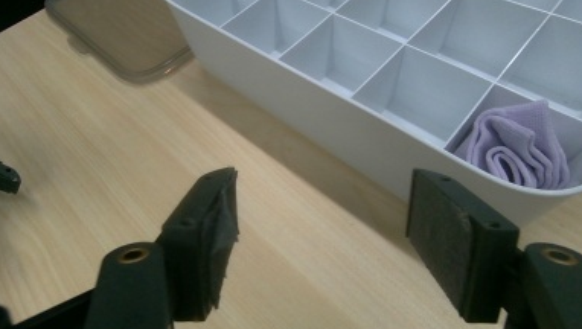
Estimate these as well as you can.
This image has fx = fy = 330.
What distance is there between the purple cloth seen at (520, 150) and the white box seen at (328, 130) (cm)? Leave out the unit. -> 10.4
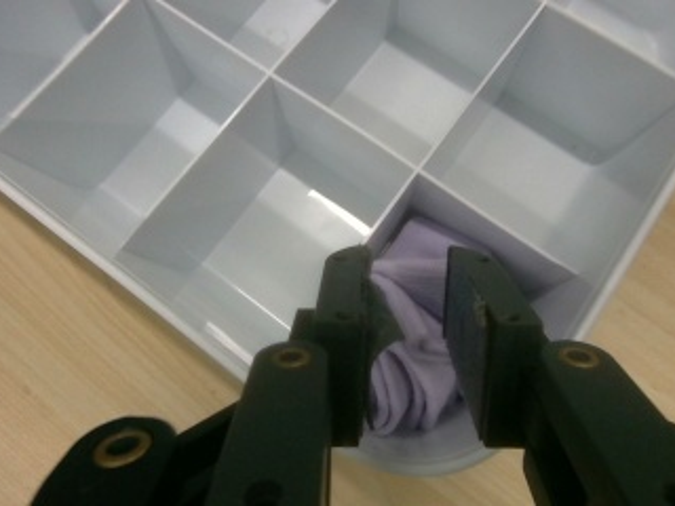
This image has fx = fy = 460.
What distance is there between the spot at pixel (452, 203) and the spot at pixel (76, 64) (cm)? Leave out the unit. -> 14.5
